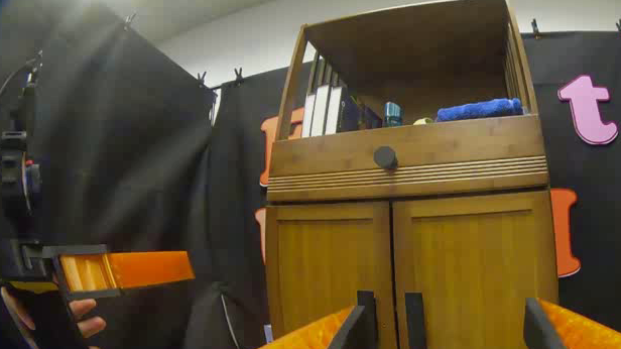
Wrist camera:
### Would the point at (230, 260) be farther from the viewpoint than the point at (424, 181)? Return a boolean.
true

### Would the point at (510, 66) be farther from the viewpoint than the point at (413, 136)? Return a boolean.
true

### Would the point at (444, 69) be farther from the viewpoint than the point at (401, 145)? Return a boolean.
true

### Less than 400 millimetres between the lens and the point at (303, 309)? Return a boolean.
false

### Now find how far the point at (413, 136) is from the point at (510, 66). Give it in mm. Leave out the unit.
408

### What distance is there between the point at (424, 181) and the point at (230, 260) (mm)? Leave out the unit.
991

